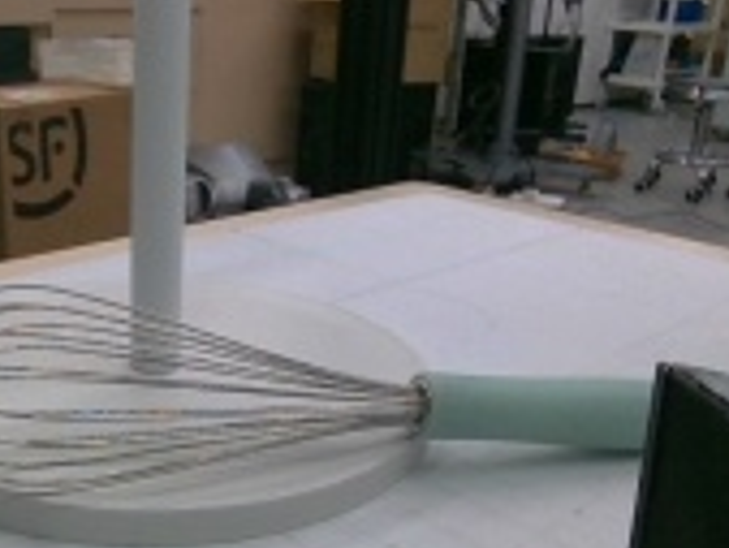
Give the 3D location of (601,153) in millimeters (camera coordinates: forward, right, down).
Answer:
(3864, 891, -454)

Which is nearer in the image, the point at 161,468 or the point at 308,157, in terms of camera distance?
the point at 161,468

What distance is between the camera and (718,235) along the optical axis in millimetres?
3216

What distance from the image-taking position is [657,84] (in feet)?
17.083

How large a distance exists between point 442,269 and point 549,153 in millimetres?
3483

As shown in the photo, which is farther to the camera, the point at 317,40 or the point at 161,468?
the point at 317,40

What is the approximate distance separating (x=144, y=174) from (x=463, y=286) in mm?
232

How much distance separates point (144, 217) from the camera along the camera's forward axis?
32.7 centimetres

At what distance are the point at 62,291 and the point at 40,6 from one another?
2524mm

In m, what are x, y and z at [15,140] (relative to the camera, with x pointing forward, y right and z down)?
(1.739, -0.667, -0.258)

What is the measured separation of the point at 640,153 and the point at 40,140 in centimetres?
302.6

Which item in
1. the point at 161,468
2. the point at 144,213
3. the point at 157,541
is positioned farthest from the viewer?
the point at 144,213

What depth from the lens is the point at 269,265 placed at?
0.519 m

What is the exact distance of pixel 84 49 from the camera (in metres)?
2.036

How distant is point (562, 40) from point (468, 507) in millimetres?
3848

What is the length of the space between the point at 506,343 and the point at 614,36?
536.0 centimetres

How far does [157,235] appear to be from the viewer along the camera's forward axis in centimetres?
32.9

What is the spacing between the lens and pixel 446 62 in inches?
147.12

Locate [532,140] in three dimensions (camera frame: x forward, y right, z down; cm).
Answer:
(397.5, 65.0, -52.5)

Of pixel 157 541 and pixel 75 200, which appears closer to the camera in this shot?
pixel 157 541

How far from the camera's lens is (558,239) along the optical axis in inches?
24.53

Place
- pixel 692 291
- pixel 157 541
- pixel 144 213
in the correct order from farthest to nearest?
pixel 692 291 > pixel 144 213 > pixel 157 541

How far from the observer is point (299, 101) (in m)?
3.456
